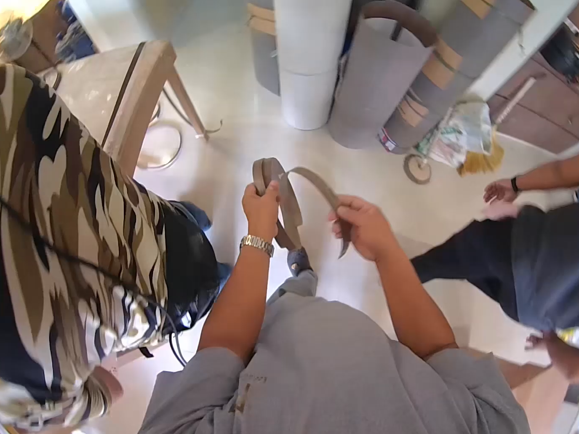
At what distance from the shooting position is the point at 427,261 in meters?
0.92

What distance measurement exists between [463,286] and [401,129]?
1112mm

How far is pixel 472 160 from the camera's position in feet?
5.04

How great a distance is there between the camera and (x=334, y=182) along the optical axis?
1.42 metres

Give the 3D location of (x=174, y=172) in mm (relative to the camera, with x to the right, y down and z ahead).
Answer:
(-710, -271, 1473)

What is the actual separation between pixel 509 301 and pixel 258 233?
2.354ft

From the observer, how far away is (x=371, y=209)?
0.43m

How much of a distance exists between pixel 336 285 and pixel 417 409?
1131 mm

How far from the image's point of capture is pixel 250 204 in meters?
0.49

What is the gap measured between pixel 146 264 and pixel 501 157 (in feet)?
7.02

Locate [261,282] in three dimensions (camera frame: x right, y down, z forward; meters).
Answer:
(-0.049, 0.115, 0.443)

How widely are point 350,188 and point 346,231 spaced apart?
0.98 m

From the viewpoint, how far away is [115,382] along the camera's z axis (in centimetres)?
31.8

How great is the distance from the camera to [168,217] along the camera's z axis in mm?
488

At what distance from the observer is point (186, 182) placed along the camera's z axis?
1.45 metres

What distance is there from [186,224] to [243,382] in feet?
1.18

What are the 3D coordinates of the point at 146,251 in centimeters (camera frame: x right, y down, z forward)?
(-23.7, 5.8, 38.0)

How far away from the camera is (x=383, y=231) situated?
0.41 m
